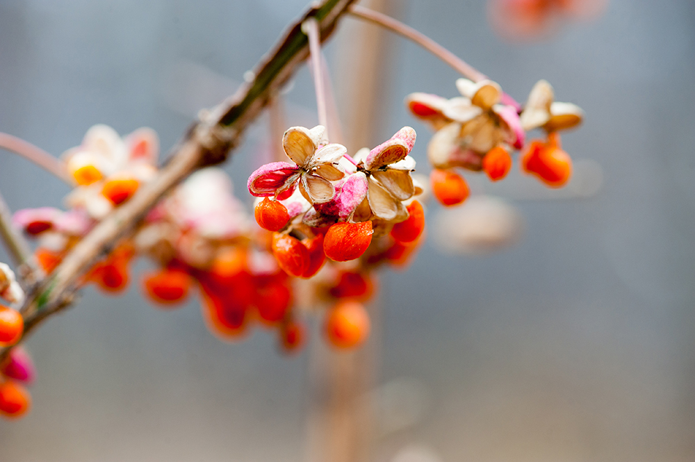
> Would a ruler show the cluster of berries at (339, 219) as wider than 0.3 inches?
Yes
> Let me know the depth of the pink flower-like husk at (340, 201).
3.0 inches
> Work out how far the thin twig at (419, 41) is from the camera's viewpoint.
3.7 inches
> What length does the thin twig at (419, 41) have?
0.8 inches
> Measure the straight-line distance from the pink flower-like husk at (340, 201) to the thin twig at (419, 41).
1.2 inches
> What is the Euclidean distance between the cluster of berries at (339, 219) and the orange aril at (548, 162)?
1.4 inches
